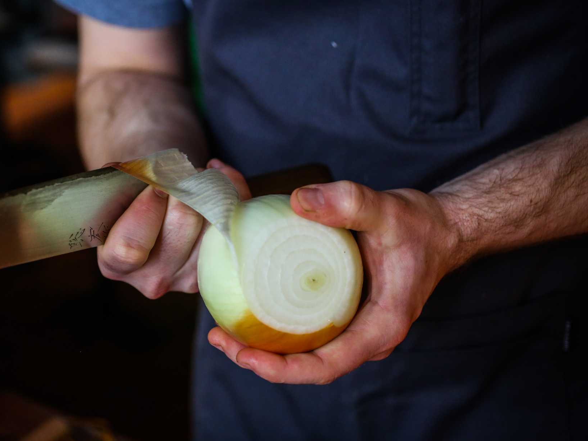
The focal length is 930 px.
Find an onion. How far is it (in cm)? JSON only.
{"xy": [263, 260], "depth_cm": 48.9}
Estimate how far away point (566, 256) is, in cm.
61.0
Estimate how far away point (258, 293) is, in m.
0.489
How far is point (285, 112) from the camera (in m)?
0.640
